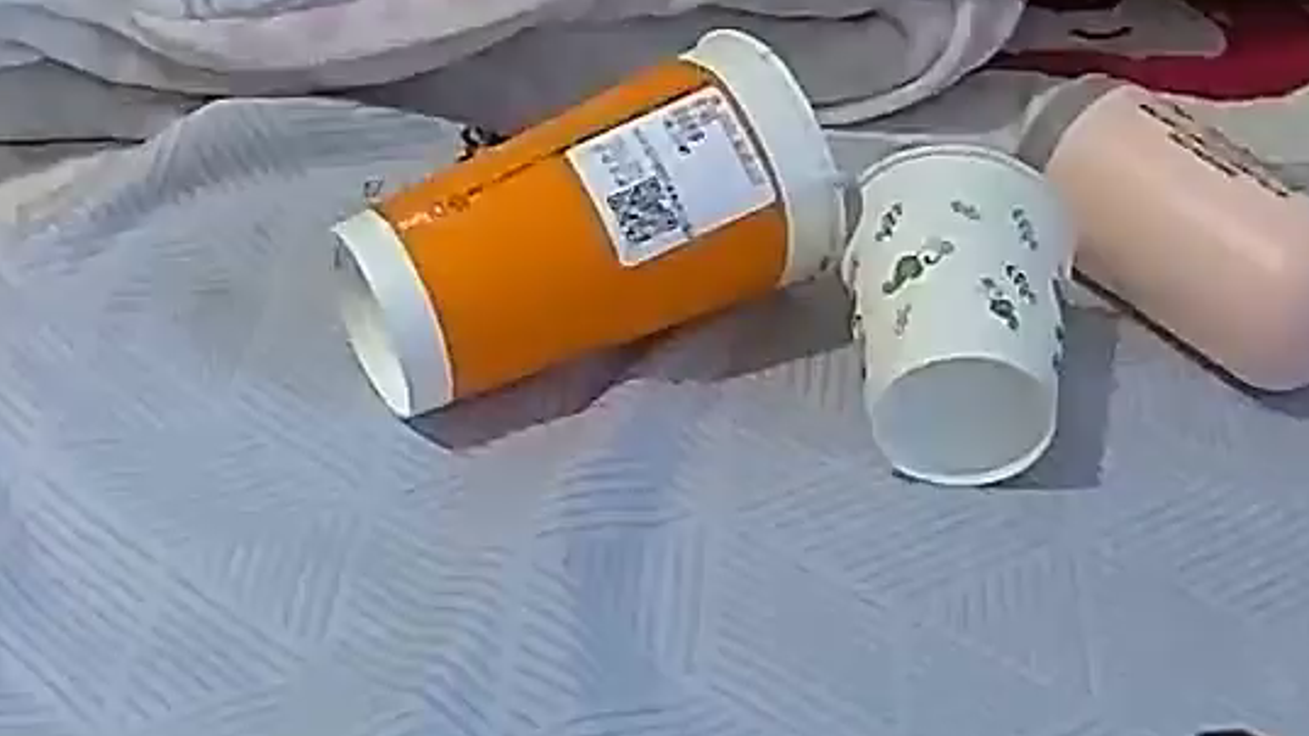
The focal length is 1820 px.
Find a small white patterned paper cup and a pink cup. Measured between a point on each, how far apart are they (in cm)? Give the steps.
Small white patterned paper cup: at (959, 313), depth ~ 48.6 cm
Pink cup: at (1215, 247), depth ~ 52.6 cm
Difference in the image plane ~ 9.2 cm
Depth difference = 52.6 - 48.6 = 4.0 cm
Distance = sqrt(difference in the image plane**2 + depth difference**2) = sqrt(9.2**2 + 4.0**2) = 10.0 cm
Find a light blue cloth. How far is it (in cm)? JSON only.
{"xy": [593, 673], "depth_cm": 44.8}
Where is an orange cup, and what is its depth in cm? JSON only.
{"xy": [581, 240], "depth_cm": 50.4}
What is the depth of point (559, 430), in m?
0.522
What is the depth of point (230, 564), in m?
0.482
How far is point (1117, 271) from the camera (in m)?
0.551
